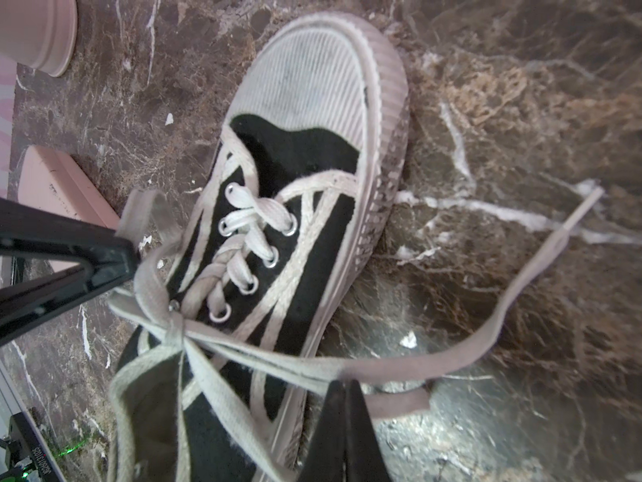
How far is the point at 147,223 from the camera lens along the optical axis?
4.63 inches

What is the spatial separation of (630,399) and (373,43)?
0.493 ft

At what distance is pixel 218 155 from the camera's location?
5.37 inches

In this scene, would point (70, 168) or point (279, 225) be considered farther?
point (70, 168)

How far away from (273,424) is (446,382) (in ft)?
0.250

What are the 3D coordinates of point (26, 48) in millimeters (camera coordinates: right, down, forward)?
(-290, -179, 297)

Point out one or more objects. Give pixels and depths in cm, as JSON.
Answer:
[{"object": "crossed knot", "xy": [177, 329], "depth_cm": 10.7}]

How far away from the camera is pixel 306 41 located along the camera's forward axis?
106 mm

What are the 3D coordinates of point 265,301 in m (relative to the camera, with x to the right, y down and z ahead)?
(-0.022, 0.023, 0.111)

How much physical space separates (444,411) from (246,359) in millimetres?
90

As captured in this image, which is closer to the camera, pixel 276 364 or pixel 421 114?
pixel 276 364

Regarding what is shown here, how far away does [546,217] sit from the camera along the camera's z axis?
0.316ft

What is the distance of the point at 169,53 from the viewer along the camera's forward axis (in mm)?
223

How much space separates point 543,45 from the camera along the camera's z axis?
96 millimetres

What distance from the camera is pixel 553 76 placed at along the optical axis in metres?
0.094

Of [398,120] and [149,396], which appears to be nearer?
[398,120]

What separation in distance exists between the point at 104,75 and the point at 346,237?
315mm

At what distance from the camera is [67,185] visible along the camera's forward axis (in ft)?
0.887
